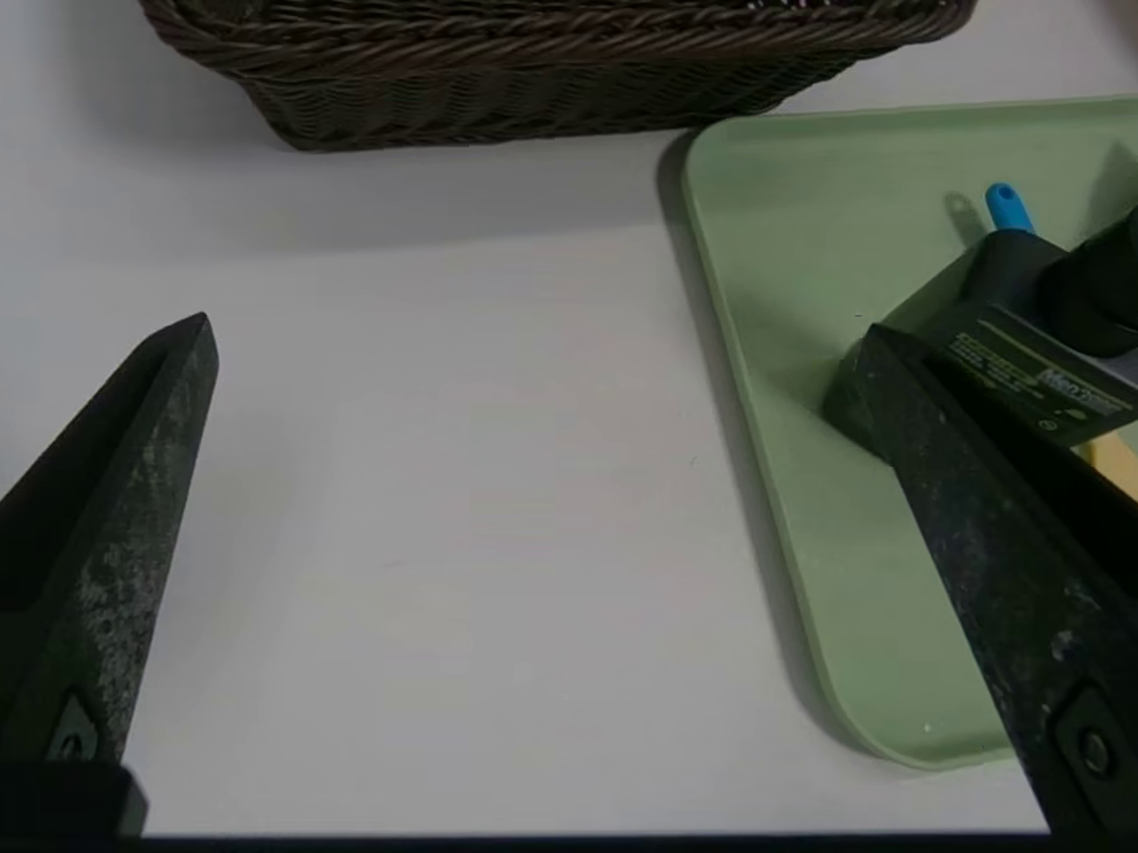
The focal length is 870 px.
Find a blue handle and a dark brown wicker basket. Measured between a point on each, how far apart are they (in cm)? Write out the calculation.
Blue handle: at (1008, 207), depth ≈ 36.8 cm
Dark brown wicker basket: at (597, 39), depth ≈ 28.0 cm
Offset in the image plane ≈ 19.4 cm
Depth offset = 36.8 - 28.0 = 8.8 cm
Straight-line distance = √(offset in the image plane² + depth offset²) = √(19.4² + 8.8²) = 21.3 cm
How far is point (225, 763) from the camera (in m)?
0.278
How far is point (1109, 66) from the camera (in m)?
0.438
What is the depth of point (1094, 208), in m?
0.396
